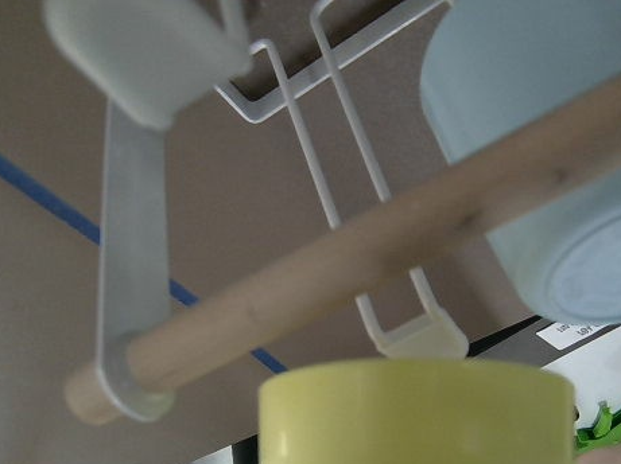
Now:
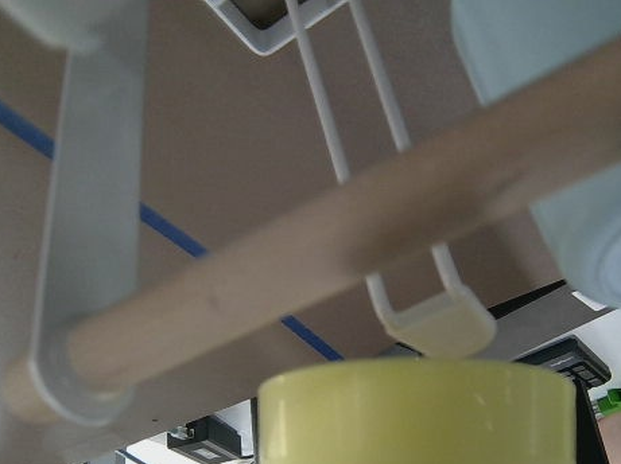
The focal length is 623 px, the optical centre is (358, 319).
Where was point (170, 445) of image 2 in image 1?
out of view
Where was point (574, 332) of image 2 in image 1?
hidden
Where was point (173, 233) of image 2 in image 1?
hidden
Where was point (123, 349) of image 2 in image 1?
[174, 355]
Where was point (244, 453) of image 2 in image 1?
out of view
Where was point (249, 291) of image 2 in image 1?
[280, 303]
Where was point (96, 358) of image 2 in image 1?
[151, 364]
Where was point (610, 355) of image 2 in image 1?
[577, 395]
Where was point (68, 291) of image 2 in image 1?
[121, 314]
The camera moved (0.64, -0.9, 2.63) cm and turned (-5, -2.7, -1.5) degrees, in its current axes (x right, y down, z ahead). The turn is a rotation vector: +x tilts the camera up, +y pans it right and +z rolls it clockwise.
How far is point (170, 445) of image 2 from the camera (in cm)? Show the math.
Match in image 1: out of view, so can't triangulate
Depth by eye ~ 75.4 cm
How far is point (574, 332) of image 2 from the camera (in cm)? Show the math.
Match in image 1: hidden, so can't triangulate
Depth by eye ~ 72.6 cm
